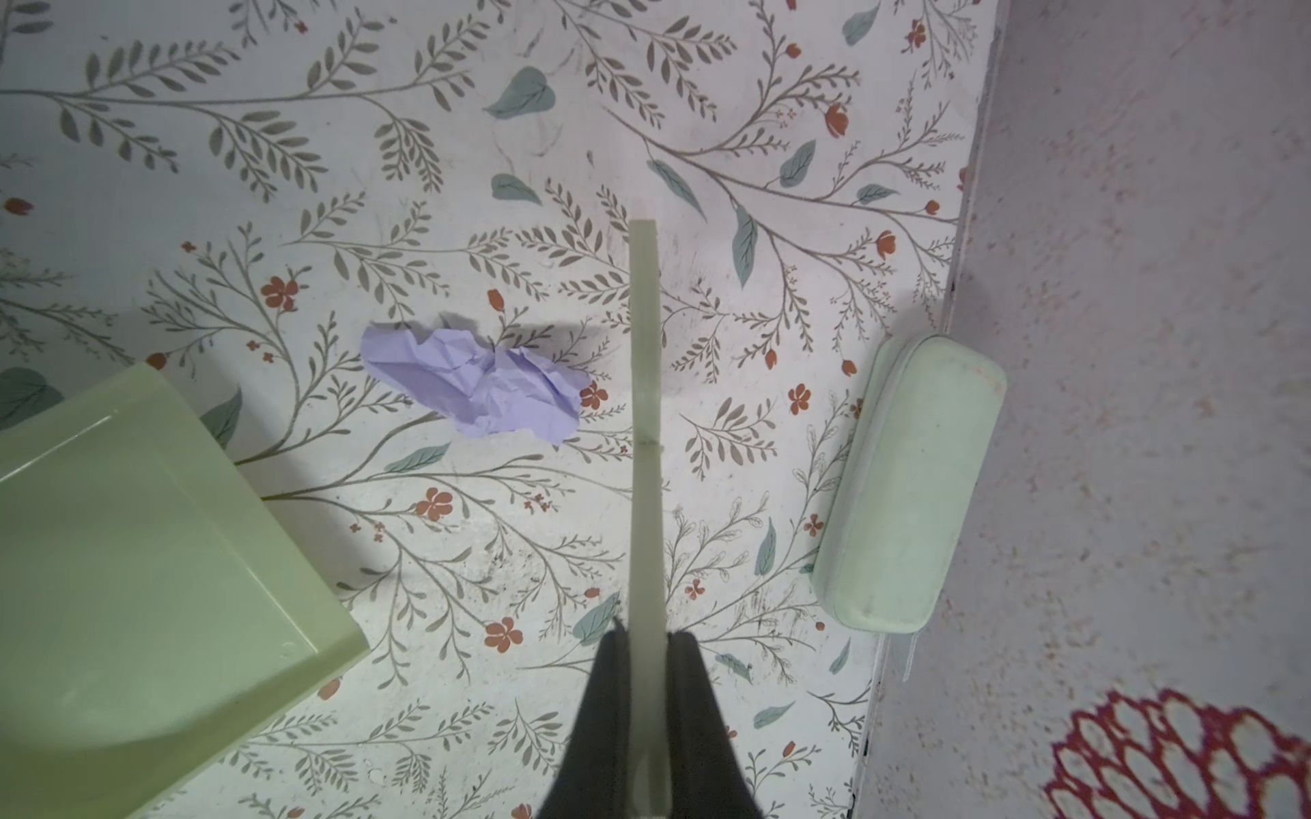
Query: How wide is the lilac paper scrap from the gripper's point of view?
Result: Approx. 3.7cm.
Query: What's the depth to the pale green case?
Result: Approx. 25.9cm.
